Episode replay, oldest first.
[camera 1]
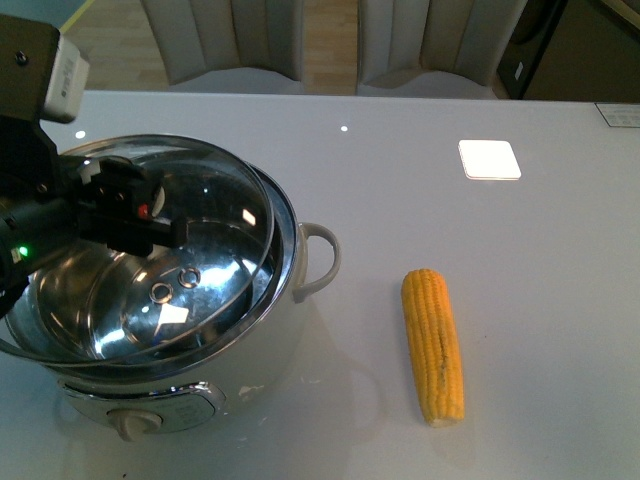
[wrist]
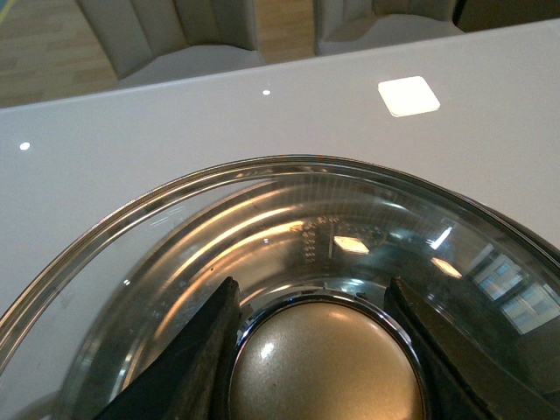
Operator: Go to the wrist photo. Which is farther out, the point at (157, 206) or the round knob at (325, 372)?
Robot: point at (157, 206)
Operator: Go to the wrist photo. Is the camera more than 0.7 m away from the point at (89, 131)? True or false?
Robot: false
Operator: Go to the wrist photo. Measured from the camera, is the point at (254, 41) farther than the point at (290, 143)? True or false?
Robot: true
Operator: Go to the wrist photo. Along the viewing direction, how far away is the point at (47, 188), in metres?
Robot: 0.414
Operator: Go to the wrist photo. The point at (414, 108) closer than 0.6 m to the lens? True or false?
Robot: true
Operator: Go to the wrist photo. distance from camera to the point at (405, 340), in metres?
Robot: 0.080
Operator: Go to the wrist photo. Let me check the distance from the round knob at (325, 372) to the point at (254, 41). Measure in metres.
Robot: 1.148
